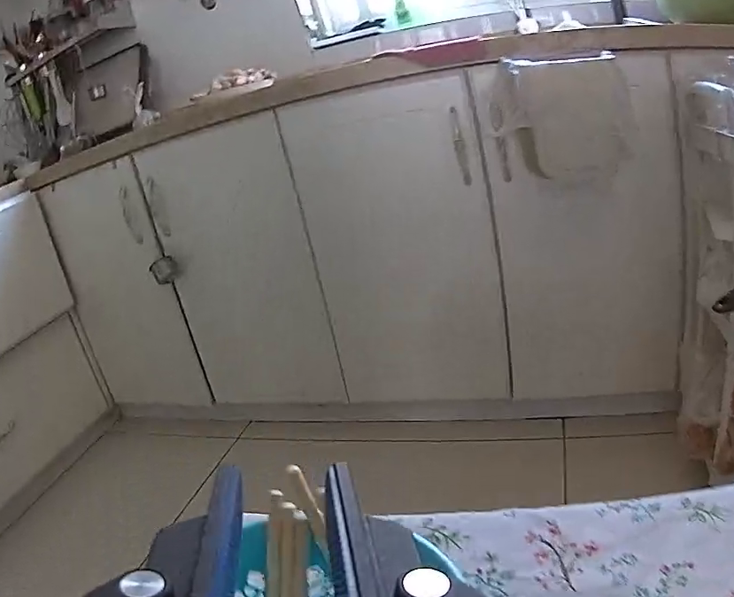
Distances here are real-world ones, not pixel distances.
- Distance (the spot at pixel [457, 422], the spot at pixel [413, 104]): 68 centimeters.
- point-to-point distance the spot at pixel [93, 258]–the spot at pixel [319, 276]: 60 centimeters.
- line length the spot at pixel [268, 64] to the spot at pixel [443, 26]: 52 centimeters.
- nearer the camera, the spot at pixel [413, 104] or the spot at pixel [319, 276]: The spot at pixel [413, 104].
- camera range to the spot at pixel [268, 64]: 149 centimeters.
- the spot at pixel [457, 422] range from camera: 119 centimeters.
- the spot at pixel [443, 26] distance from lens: 135 centimeters.
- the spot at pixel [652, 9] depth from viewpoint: 113 centimeters.
